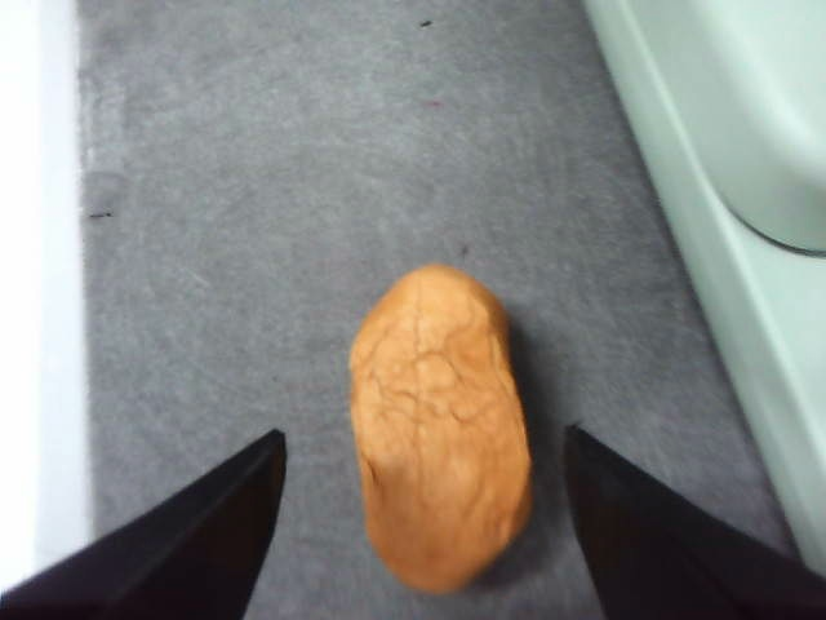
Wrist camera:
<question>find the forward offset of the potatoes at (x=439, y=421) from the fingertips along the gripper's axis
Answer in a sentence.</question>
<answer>Counting only the direction the gripper points, the potatoes at (x=439, y=421) are ahead of the jaw tips by 1.1 inches.</answer>
